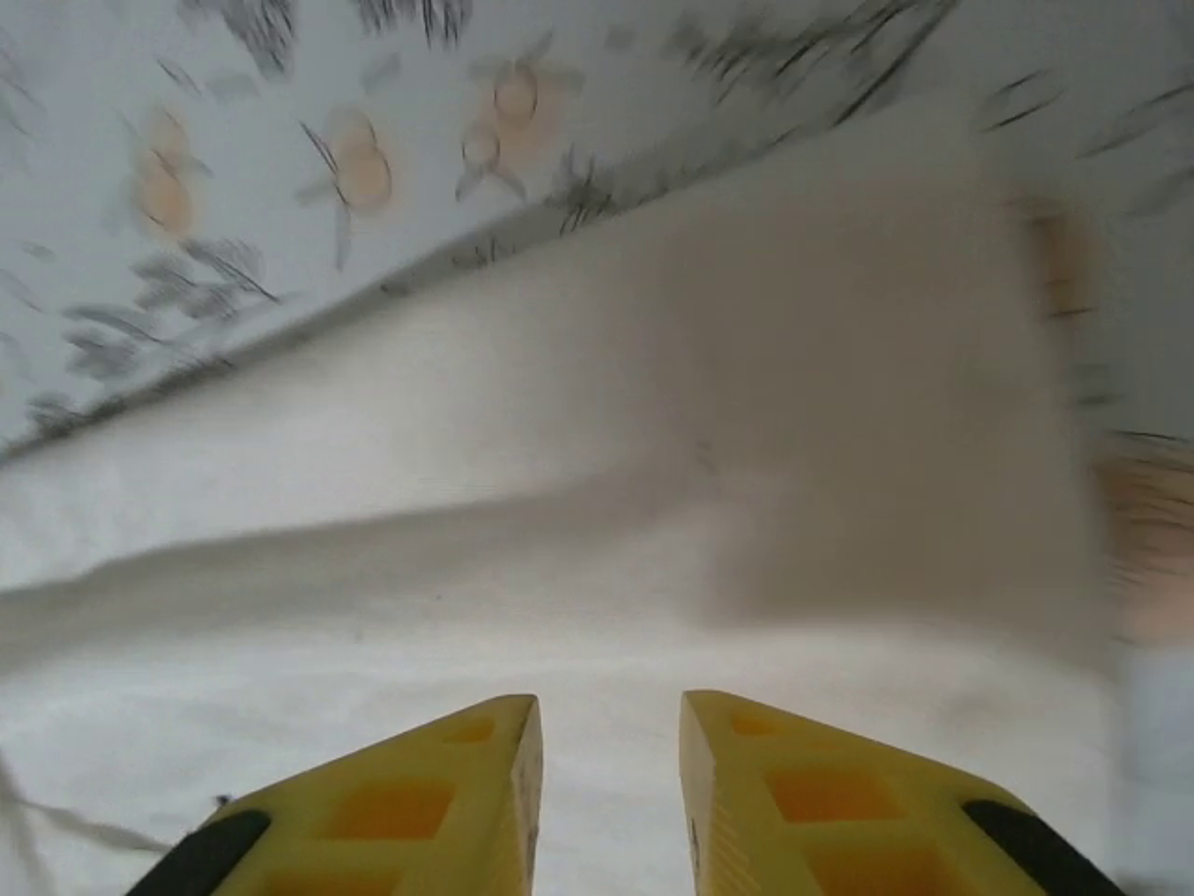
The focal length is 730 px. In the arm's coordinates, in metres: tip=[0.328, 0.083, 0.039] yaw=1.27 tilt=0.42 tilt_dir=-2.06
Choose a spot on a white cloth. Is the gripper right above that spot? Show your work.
White cloth: at (735, 439)
Spot straight below the gripper: (683, 605)
Gap right in the image ≈ 0.008 m
Gap up in the image ≈ 0.030 m
Image right, in the arm's axes = (cos(yaw), sin(yaw)) = (cos(1.27), sin(1.27)) = (0.296, 0.955)
Image up, in the arm's axes = (-sin(yaw), cos(yaw)) = (-0.955, 0.296)
Move = gap right × image right + gap up × image up = 0.008 × (0.296, 0.955) + 0.030 × (-0.955, 0.296) = (-0.026, 0.017) m
Goal = tip + move = (0.328, 0.083) + (-0.026, 0.017) = (0.302, 0.100) m
Distance to move = √((-0.026)² + 0.017²) = 0.031 m
Lined up (within 0.02 m)? 0.031 ≥ 0.02, so no
